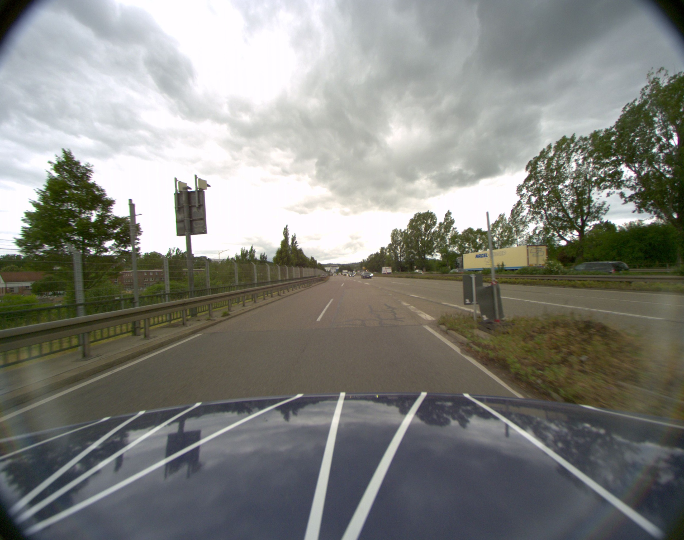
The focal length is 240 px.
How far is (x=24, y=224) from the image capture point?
6743 millimetres

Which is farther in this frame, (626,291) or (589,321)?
(626,291)

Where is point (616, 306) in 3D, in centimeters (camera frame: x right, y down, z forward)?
(1048, 129, 921)

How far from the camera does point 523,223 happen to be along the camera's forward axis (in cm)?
4810

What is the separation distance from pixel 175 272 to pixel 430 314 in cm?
914

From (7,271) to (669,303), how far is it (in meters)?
19.5

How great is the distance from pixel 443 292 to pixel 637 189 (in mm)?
37459

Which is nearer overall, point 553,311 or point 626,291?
point 553,311

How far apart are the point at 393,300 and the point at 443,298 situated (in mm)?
2796

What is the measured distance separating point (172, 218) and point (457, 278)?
1085 inches

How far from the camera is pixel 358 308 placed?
11056 millimetres

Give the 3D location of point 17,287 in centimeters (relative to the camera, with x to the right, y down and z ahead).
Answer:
(-581, 26, 428)

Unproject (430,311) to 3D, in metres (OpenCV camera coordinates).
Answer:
(3.36, 1.51, 9.31)

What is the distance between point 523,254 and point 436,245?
50678mm

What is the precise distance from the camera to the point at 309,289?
77.3 feet

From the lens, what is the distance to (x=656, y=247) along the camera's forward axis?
1208 inches

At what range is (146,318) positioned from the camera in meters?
5.82

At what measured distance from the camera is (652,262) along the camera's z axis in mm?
33426

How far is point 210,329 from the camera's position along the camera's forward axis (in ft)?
24.2

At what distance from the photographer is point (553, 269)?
54.8ft

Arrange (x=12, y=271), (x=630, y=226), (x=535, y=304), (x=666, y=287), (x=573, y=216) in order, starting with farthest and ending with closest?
(x=573, y=216)
(x=630, y=226)
(x=666, y=287)
(x=535, y=304)
(x=12, y=271)

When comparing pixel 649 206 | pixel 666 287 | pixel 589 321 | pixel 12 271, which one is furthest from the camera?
pixel 649 206

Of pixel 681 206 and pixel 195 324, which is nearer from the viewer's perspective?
pixel 195 324
